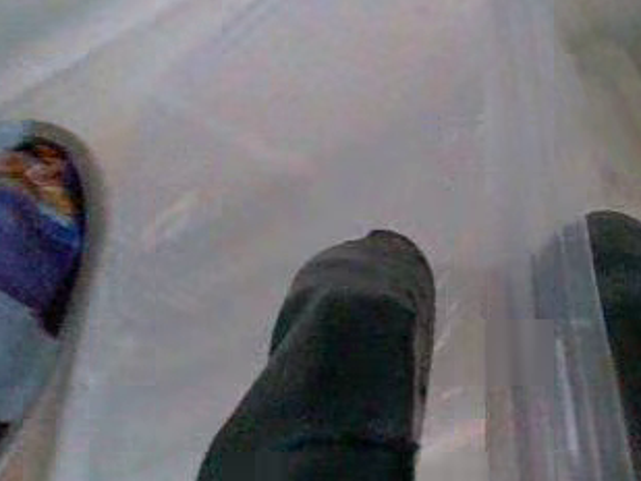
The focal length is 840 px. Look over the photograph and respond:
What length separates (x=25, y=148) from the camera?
268 millimetres

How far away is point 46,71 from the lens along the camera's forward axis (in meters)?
0.351

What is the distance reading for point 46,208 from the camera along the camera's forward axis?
247mm

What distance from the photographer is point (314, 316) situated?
2.98 inches

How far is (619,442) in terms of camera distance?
0.064 m

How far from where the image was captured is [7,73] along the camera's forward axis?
356mm
